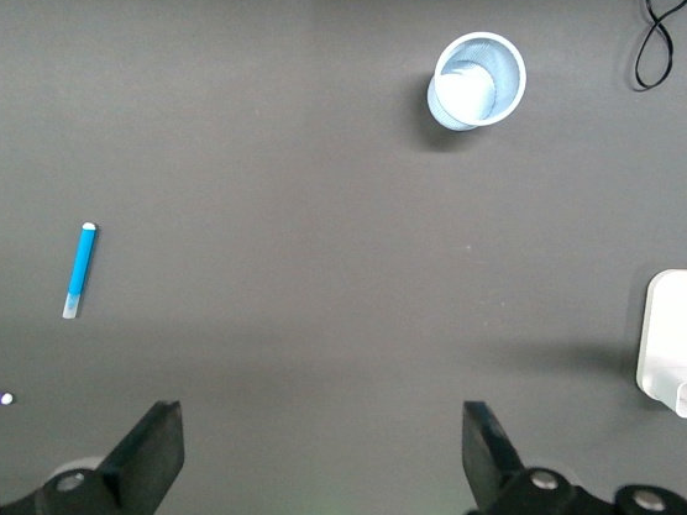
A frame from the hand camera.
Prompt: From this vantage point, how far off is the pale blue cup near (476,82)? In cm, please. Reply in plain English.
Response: That's 53.9 cm.

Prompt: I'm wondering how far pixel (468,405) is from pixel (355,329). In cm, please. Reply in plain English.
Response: 47.8 cm

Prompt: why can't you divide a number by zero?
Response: Because no number multiplied by zero gives back a nonzero number, so the result is undefined.

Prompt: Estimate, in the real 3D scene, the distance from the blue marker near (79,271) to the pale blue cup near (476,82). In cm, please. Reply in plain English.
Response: I'd say 54.8 cm.

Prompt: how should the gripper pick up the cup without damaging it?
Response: Close gently on its sides, since squeezing too hard could deform or crack it.

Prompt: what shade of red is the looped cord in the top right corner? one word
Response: Black

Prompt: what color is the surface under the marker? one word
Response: Grey

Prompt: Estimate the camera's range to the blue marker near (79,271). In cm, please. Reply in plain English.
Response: 62.2 cm.

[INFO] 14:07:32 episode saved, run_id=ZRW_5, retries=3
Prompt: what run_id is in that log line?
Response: ZRW_5

